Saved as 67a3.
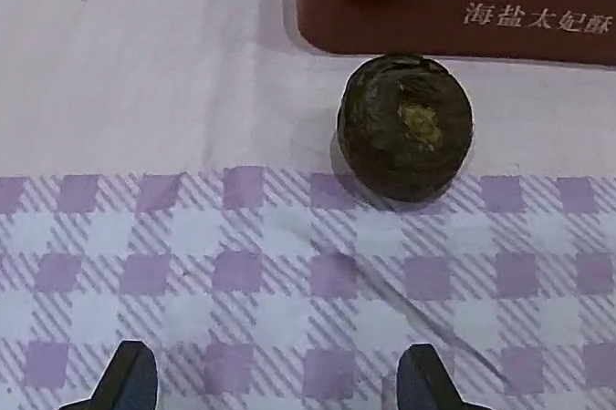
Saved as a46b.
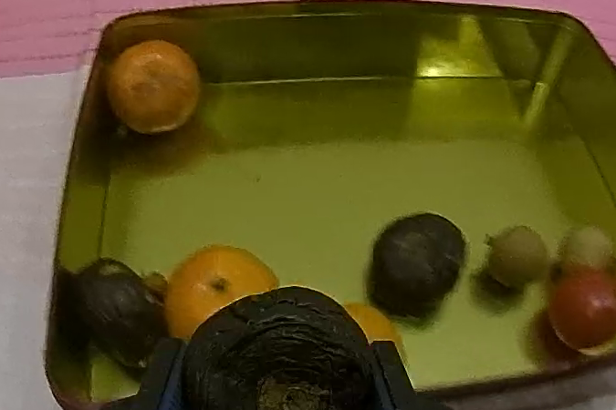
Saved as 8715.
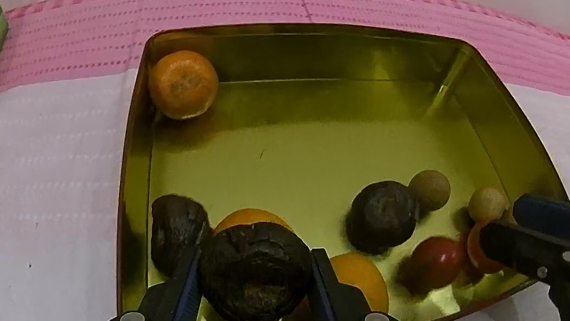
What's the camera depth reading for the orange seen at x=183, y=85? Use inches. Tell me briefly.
Approximately 7.3 inches.
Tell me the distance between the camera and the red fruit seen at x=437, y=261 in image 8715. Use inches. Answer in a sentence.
The depth is 5.5 inches.
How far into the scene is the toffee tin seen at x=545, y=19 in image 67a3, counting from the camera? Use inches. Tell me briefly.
Roughly 6.5 inches from the viewpoint.
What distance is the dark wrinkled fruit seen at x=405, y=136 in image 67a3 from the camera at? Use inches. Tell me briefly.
5.6 inches from the camera.
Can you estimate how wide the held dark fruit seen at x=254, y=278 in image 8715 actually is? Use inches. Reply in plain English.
The held dark fruit seen at x=254, y=278 in image 8715: about 1.5 inches.
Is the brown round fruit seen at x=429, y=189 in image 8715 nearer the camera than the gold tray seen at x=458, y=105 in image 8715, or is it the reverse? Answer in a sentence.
It looks like the brown round fruit is nearer.
